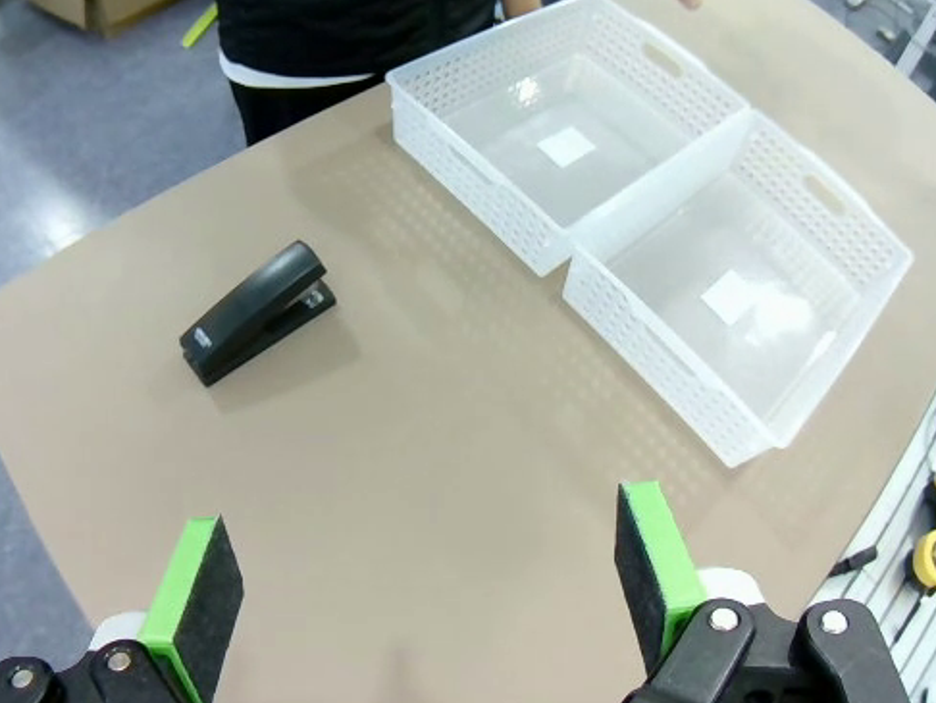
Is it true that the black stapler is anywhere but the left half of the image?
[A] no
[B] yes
[A]
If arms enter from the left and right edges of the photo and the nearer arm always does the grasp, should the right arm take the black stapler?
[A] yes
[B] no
[B]
